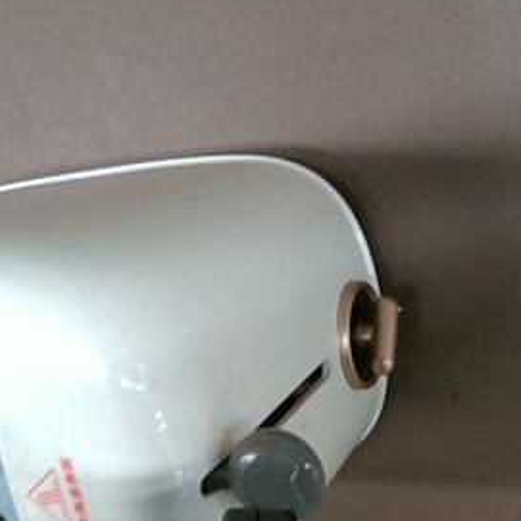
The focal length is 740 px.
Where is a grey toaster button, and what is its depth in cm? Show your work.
Location: (277, 473)
Endpoints: (229, 457), (325, 485)
Size in the image = sqrt((325 - 229)**2 + (485 - 457)**2) = 100 px
Physical size ~ 2.4 cm
Distance = focal length * physical size / size in the image = 740 * 2.4 / 100 = 17.8 cm
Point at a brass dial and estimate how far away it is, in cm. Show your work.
Location: (368, 337)
Endpoints: (368, 285), (368, 387)
Size in the image = 387 - 285 = 102 px
Physical size ~ 3.8 cm
Distance = focal length * physical size / size in the image = 740 * 3.8 / 102 = 27.6 cm
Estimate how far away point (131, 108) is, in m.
0.331
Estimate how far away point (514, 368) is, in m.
0.301
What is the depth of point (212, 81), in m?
0.313
